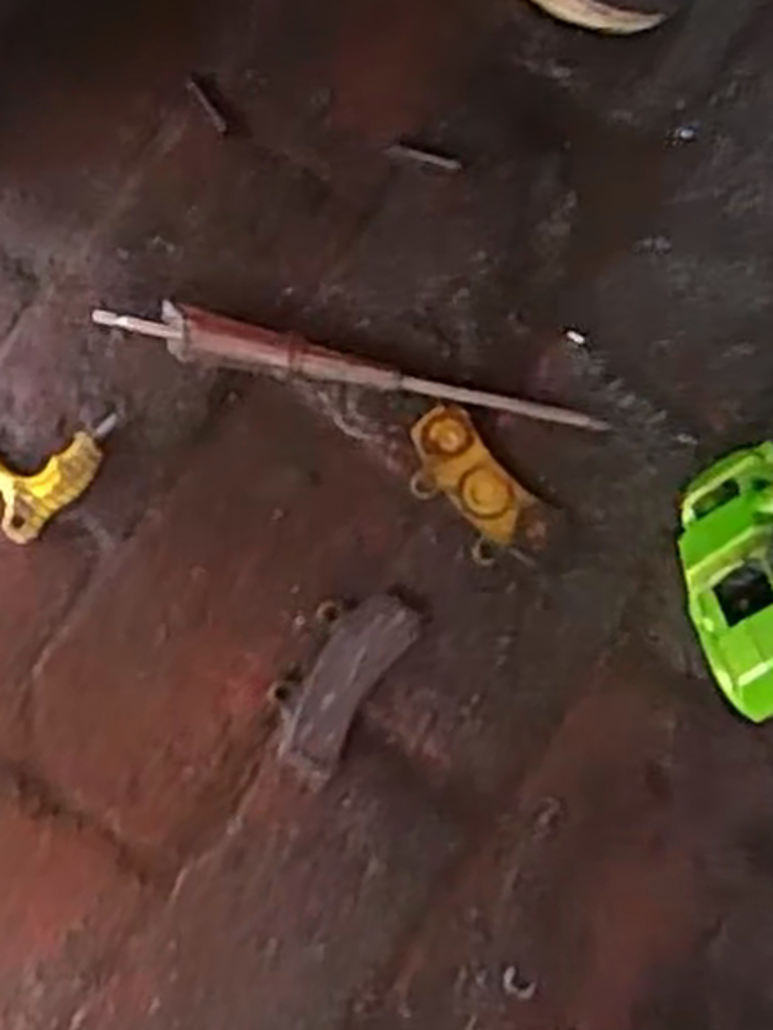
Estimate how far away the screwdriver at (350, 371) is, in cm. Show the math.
Opposite edges: (161, 312), (607, 433)
True size across the line of sight ≈ 20.4 cm
Size in the image = √((607 − 161)² + (433 − 312)²) = 462 px
Focal length ≈ 1320 px
Distance from the camera = focal length × true size / size in the image = 1320 × 20.4 / 462 = 58.3 cm
